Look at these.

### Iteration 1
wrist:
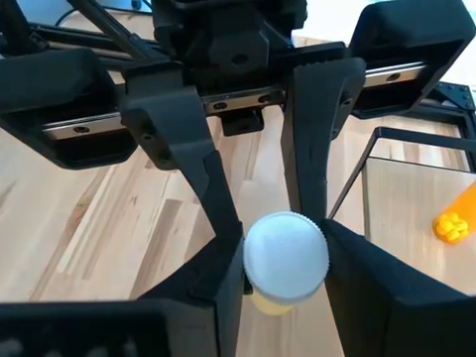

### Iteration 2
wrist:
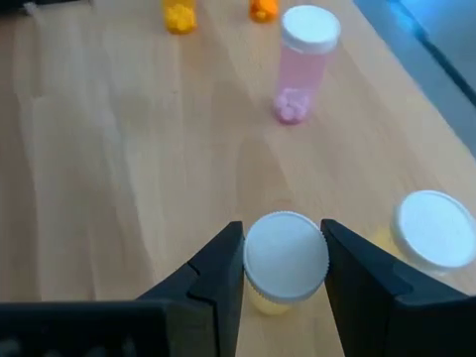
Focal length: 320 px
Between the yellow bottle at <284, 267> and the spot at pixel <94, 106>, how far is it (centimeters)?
36.0 centimetres
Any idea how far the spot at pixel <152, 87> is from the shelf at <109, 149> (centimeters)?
17.5 centimetres
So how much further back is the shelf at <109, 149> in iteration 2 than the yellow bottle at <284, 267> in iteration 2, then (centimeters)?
26.7 centimetres
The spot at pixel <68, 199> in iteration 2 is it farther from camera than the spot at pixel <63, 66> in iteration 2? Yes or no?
no
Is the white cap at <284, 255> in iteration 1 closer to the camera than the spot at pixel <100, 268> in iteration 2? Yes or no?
yes
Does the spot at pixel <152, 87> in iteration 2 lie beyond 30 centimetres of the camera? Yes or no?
no
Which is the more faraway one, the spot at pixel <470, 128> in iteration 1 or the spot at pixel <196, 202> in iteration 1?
the spot at pixel <470, 128> in iteration 1
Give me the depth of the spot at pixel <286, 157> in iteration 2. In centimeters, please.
18.5 centimetres
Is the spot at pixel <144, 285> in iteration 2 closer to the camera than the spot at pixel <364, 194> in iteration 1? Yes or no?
no
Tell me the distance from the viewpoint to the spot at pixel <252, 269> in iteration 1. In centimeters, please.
8.9 centimetres
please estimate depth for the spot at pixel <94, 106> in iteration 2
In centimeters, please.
38.1 centimetres
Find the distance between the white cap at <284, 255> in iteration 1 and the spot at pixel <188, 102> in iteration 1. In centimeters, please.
6.4 centimetres
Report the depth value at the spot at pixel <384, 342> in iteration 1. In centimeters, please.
6.1 centimetres
